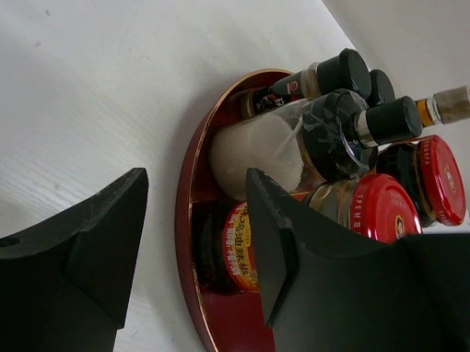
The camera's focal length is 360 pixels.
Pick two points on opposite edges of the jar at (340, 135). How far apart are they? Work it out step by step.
Actual size: about 14.4 cm
Endpoints: (212, 170), (418, 114)
Size in pixels = sqrt((418 - 212)^2 + (170 - 114)^2) = 213 px
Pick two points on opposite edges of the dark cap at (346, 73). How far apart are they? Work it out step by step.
Actual size: about 4.1 cm
Endpoints: (317, 73), (369, 73)
Size in pixels = 369 - 317 = 52 px
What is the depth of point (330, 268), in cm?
5.1
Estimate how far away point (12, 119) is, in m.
0.196
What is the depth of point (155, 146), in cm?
25.8
